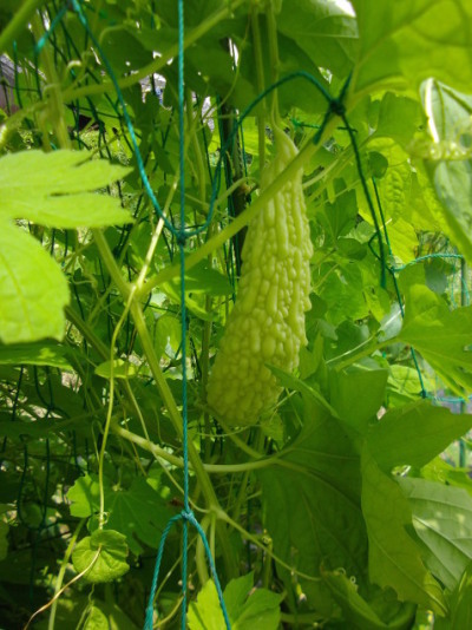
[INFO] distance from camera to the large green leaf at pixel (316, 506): 72.0 cm
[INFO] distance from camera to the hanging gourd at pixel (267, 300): 61.7 cm
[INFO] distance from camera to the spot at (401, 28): 51.6 cm
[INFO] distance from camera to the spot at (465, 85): 51.1 cm
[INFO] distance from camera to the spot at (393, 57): 52.9 cm
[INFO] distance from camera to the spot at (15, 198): 48.3 cm
